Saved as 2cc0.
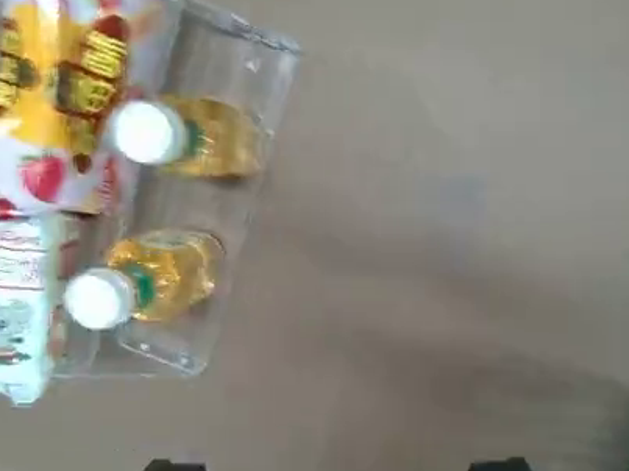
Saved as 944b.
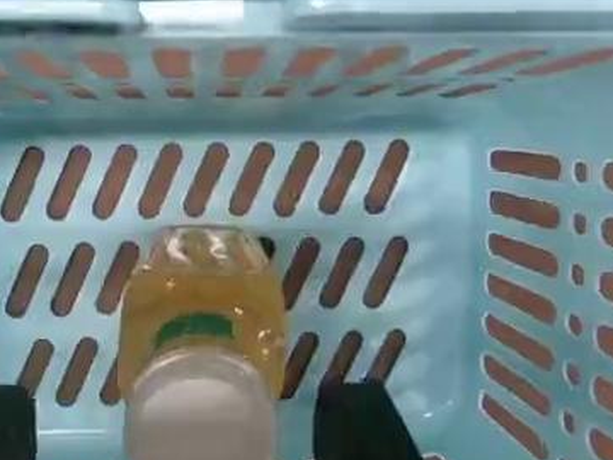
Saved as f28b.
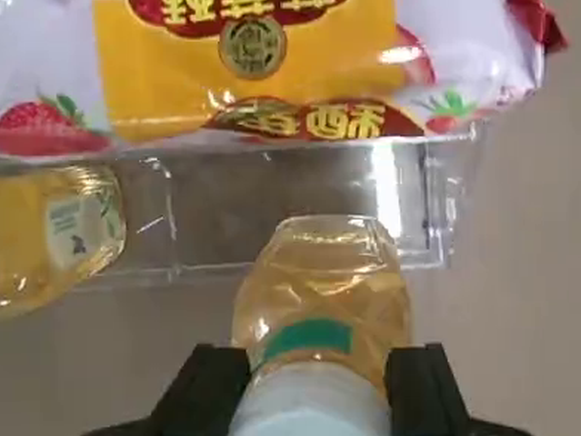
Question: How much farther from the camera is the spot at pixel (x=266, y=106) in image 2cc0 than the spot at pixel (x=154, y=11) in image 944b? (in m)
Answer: 0.409 m

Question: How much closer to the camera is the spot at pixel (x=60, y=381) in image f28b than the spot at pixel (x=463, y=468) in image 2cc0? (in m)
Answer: 0.175 m

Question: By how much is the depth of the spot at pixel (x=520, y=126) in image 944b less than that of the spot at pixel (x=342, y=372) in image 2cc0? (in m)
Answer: 0.272 m

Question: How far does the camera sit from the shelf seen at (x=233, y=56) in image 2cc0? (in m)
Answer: 0.550 m

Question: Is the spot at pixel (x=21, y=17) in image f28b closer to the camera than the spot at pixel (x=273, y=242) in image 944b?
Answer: yes

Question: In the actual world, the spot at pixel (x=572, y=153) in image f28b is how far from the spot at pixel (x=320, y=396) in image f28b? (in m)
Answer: 0.281 m

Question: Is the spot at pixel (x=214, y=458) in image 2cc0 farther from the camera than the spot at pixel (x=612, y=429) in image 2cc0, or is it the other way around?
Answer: the spot at pixel (x=214, y=458) in image 2cc0

